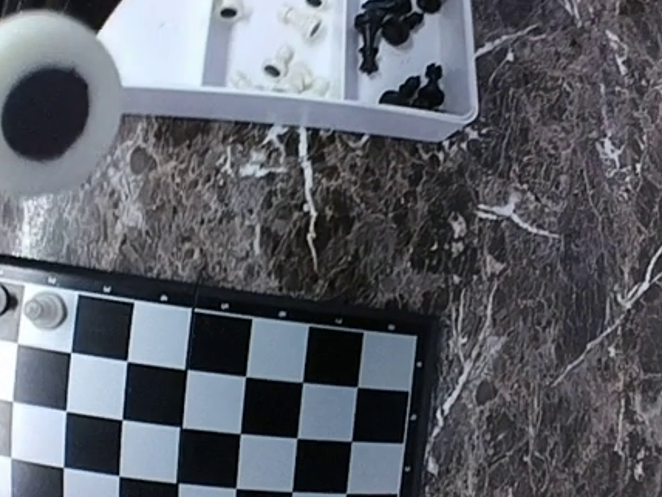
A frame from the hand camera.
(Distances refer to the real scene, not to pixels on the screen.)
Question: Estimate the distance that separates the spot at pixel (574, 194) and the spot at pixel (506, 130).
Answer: About 7.2 cm

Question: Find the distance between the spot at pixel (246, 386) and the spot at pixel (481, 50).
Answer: About 28.3 cm

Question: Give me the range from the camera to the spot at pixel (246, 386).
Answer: About 27.8 cm

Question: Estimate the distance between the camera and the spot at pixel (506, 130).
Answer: About 35.8 cm

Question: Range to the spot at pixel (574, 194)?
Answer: About 36.7 cm

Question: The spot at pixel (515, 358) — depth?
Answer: About 33.7 cm

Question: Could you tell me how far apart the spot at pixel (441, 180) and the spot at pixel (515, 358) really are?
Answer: About 13.0 cm

